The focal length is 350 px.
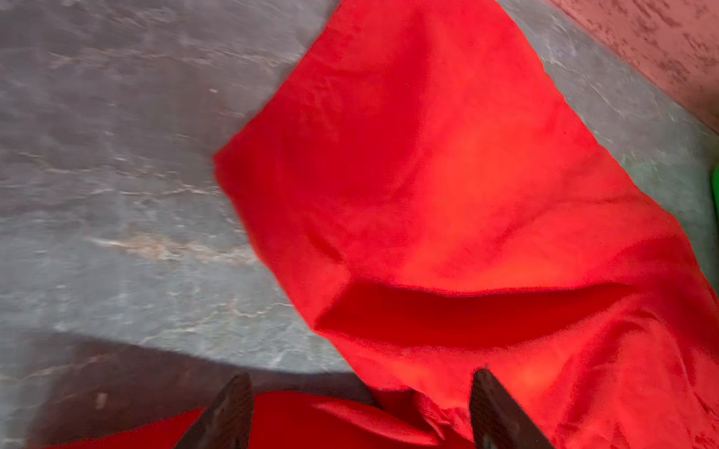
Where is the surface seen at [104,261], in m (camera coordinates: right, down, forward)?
(-0.121, 0.015, 0.170)

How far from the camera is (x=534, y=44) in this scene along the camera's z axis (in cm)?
31.7

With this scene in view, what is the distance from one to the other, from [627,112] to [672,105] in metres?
0.099

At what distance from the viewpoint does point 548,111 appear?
0.941 feet

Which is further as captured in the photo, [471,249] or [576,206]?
[576,206]

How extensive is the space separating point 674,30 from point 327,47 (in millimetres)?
390

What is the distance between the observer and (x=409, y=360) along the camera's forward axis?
0.639 ft

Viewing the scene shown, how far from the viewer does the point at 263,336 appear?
0.197 m

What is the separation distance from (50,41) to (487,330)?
0.280 metres

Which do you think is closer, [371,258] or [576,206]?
[371,258]

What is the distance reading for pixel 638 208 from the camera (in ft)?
1.052

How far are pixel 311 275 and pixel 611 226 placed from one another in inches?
10.57

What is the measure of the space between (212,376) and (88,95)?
145 millimetres

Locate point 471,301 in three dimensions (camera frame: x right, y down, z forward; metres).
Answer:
(0.076, 0.047, 0.244)

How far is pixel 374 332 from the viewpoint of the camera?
0.199 m

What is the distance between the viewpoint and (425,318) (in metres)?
0.216

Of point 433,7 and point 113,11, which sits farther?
point 433,7

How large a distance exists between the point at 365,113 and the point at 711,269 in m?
0.455

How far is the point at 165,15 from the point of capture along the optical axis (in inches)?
7.35

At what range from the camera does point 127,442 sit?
0.512ft

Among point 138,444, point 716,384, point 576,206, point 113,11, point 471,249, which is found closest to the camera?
point 138,444

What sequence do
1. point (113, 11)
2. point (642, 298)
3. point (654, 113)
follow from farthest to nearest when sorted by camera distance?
point (654, 113) → point (642, 298) → point (113, 11)

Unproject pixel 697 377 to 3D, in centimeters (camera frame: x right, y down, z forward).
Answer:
(30.7, 12.8, 33.3)
